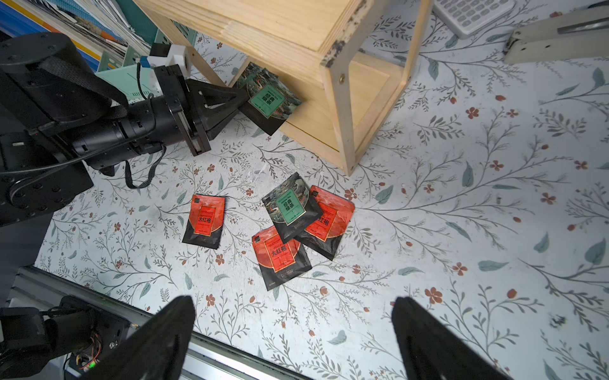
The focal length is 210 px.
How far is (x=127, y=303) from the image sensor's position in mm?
416

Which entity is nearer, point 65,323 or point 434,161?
point 434,161

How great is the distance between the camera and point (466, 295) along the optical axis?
0.874 feet

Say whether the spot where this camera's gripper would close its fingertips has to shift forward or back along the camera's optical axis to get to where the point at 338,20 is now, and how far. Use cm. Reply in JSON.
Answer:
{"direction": "forward", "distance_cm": 6.2}

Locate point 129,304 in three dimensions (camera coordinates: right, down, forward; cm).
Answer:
(-32.4, 21.6, 41.5)

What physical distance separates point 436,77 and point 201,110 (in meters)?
0.364

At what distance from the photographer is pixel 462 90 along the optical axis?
1.077 feet

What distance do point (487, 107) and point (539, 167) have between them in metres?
0.098

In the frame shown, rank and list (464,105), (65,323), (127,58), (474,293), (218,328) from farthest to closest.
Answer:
1. (127,58)
2. (65,323)
3. (218,328)
4. (464,105)
5. (474,293)

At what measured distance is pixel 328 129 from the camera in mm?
350

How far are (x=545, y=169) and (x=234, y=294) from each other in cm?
47.2

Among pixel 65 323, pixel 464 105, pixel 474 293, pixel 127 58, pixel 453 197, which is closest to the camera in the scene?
pixel 474 293

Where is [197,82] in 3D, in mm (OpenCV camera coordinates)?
(-132, -130, 287)

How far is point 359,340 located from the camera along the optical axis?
289 mm

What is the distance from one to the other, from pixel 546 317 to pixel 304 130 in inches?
14.71

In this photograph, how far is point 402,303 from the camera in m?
0.092

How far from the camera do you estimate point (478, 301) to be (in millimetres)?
262

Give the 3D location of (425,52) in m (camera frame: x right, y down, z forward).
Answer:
(0.220, -0.211, 0.361)

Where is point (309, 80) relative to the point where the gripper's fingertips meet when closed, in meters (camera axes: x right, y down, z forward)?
(0.010, -0.123, 0.062)

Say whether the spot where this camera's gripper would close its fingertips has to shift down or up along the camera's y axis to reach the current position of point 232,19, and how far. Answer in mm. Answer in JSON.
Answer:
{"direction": "up", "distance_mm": 195}

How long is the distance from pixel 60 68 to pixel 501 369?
1.738 feet

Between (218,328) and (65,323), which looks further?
(65,323)

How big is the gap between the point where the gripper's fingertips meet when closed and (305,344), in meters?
0.267

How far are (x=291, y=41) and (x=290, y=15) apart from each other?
26 millimetres

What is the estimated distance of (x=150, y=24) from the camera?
0.438 metres

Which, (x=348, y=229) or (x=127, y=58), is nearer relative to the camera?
(x=348, y=229)

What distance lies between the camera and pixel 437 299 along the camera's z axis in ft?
0.899
